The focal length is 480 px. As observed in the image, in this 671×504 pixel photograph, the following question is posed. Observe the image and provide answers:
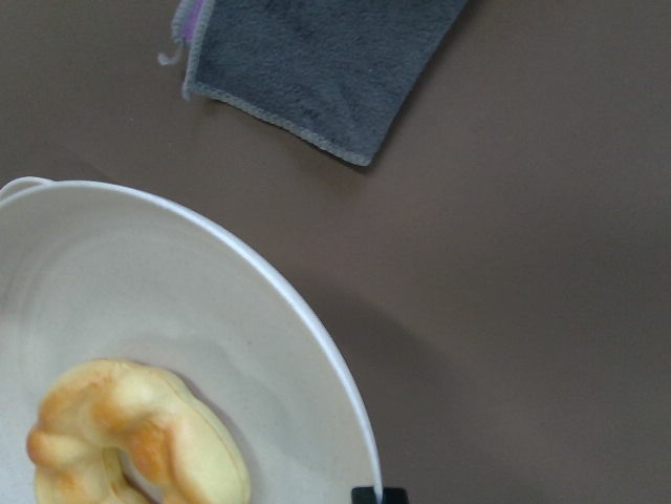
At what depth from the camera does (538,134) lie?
0.245m

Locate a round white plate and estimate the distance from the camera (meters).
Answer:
(157, 284), 0.193 meters

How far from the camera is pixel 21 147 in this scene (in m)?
0.304

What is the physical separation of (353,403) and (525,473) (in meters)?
0.183

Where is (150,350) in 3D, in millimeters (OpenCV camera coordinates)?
(-77, 41, 201)

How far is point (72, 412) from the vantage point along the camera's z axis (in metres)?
0.189

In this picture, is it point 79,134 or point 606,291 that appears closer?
point 606,291

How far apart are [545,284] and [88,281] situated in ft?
0.737

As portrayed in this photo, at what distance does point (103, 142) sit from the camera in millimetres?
292

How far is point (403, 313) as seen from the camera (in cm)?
28.2

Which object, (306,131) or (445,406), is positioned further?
(445,406)

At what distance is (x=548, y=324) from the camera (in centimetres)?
26.7

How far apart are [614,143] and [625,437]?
16.4 cm

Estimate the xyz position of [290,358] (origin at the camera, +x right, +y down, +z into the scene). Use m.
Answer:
(-0.017, 0.040, 0.179)

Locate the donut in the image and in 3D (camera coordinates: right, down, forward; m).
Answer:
(135, 441), at (-0.078, 0.074, 0.187)

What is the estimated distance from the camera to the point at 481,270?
10.51 inches

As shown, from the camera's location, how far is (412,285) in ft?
0.907

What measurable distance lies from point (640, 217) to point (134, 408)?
0.821 feet

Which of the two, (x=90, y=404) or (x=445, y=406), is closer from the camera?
(x=90, y=404)
